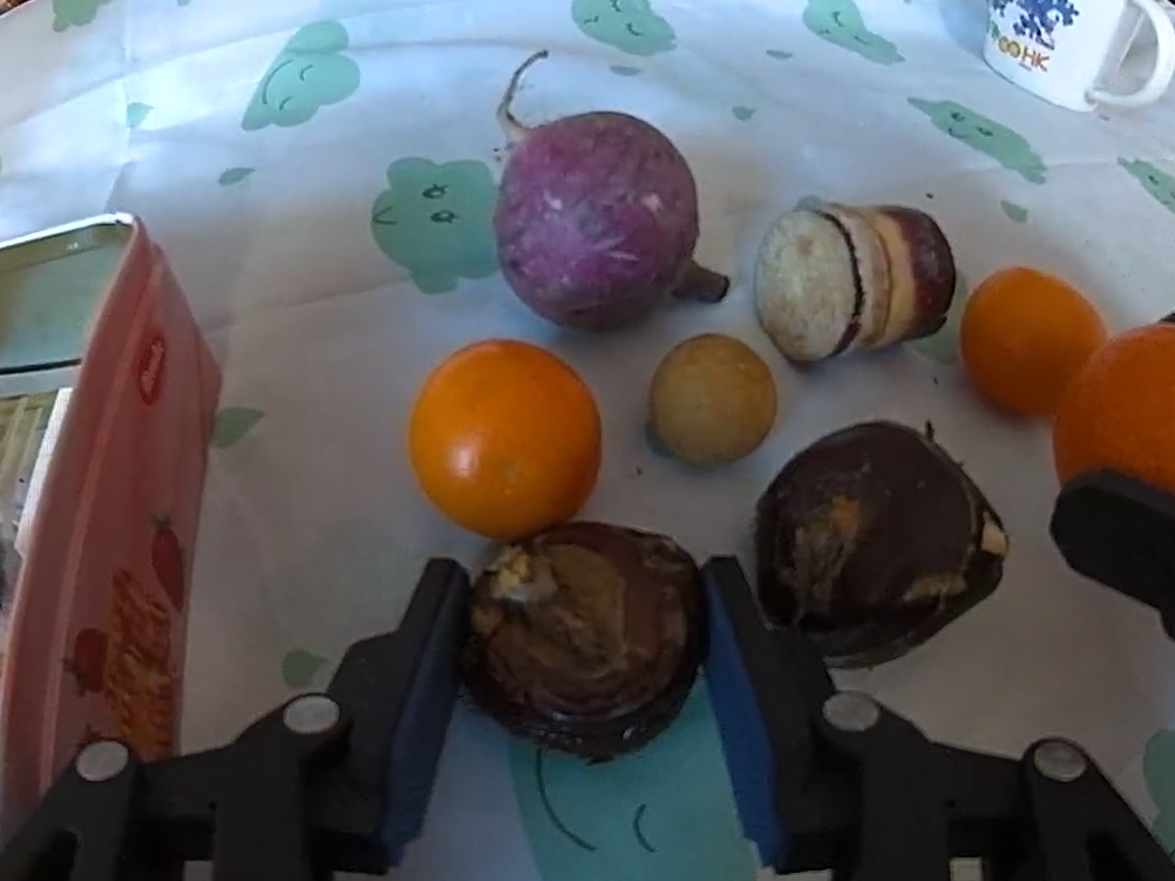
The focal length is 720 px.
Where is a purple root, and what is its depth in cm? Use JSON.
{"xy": [597, 223], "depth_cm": 14.1}
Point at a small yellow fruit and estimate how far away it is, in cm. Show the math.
Location: (711, 399)
Opposite edges: (681, 463), (743, 340)
Apparent span = √((743 - 681)² + (463 - 340)²) = 138 px
Real span ≈ 2.7 cm
Depth = focal length × real span / apparent span = 720 × 2.7 / 138 = 14.1 cm
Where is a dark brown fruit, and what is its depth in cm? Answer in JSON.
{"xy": [585, 651], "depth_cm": 9.8}
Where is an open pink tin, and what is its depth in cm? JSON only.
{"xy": [134, 487], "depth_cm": 11.1}
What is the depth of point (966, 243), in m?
0.200
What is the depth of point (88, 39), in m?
0.240
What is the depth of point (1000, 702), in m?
0.112
